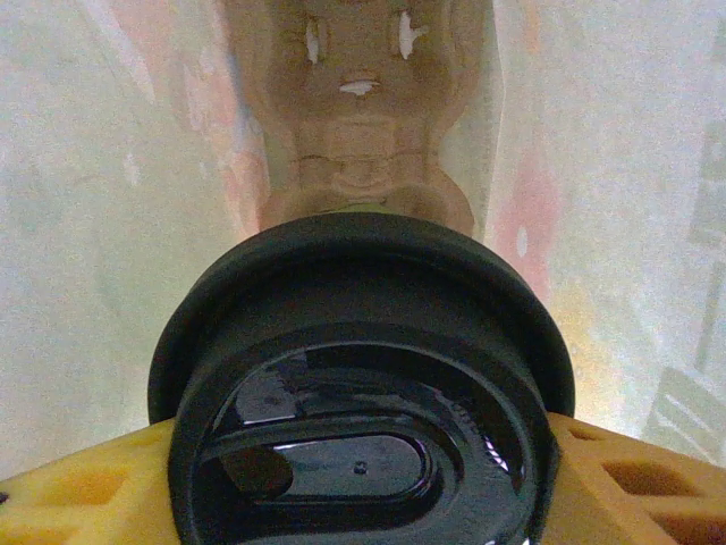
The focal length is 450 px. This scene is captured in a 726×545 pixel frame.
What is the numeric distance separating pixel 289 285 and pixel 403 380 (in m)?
0.025

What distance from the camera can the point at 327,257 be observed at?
7.6cm

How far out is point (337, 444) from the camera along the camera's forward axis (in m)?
0.077

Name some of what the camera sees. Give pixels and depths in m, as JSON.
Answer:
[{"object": "coffee cup", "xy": [357, 454], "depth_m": 0.079}, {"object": "black lid", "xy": [363, 261], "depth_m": 0.077}]

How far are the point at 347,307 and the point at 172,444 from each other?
0.127ft

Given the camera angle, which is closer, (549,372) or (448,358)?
(448,358)

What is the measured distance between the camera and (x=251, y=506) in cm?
8.4

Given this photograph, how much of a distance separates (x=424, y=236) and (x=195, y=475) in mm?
56

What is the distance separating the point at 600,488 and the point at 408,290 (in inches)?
1.60

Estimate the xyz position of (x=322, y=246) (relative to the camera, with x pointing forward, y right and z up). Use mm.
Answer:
(75, -6, 5)

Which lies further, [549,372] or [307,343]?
[549,372]

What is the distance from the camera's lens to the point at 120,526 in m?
0.061

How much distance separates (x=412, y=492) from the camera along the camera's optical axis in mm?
83

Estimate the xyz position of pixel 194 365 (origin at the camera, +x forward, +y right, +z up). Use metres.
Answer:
(0.084, -0.031, -0.017)

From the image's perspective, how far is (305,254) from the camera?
0.076 meters

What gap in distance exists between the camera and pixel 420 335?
6.6cm

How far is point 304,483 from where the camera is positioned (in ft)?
0.271
